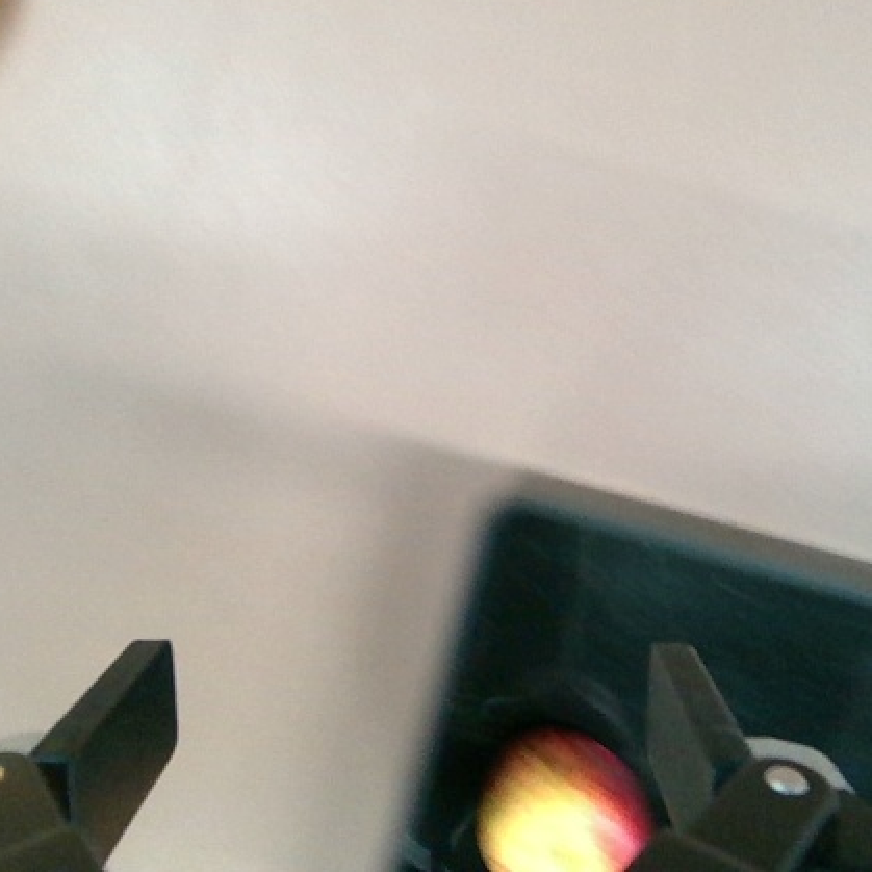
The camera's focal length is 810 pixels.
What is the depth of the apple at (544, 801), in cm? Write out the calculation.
True size ≈ 7.3 cm
Edge pixels: (481, 801), (644, 801)
Size in pixels = 644 - 481 = 163 px
Depth = focal length × true size / size in pixels = 810 × 7.3 / 163 = 36.3 cm
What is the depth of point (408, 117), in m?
0.389
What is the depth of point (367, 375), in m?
0.402
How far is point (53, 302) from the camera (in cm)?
41.8
